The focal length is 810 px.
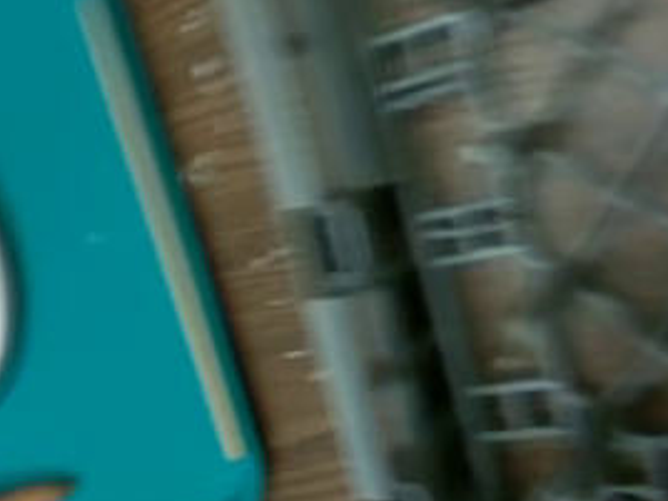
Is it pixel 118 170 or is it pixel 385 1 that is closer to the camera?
pixel 385 1

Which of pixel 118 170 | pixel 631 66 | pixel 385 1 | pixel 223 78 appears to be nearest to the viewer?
pixel 631 66

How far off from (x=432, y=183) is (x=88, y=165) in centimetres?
18.2

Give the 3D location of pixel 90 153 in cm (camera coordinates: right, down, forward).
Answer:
(-12.5, -5.0, 40.3)

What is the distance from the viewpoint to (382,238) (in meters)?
0.306

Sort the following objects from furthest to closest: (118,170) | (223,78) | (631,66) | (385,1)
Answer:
(118,170) → (223,78) → (385,1) → (631,66)

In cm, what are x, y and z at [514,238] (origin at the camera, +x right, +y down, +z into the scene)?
(6.7, -0.5, 32.1)

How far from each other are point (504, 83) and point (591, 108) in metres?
0.032

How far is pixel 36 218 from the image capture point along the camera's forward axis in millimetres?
425

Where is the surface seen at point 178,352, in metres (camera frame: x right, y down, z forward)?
(-0.079, 0.052, 0.403)

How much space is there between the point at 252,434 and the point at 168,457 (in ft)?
0.194

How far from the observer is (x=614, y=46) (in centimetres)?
30.2

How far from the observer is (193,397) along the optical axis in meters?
0.404

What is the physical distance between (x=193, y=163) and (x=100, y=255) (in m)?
0.076

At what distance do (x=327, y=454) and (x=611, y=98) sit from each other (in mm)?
195

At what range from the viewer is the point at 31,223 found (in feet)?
1.402

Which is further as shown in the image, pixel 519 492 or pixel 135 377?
pixel 135 377

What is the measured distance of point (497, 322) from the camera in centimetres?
33.2

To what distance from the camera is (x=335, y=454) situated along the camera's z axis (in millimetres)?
379

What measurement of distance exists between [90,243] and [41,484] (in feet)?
0.501

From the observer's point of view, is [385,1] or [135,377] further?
[135,377]

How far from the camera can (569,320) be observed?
32.1cm

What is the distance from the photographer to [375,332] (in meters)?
0.274
